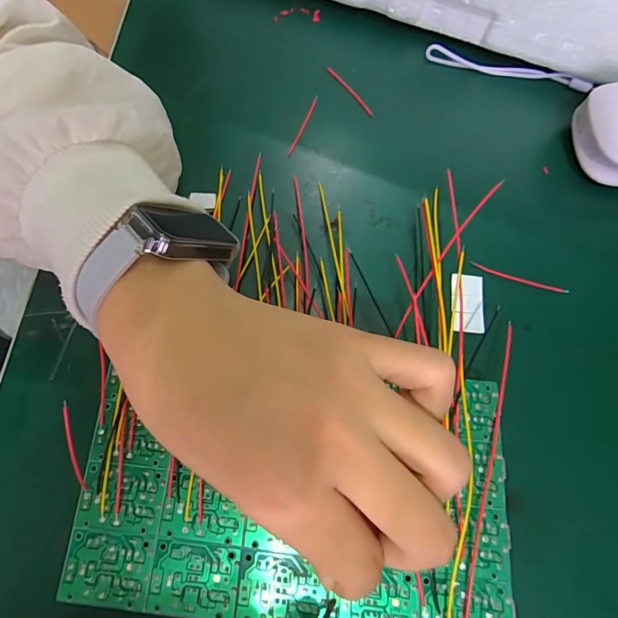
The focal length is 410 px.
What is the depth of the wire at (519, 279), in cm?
20.8
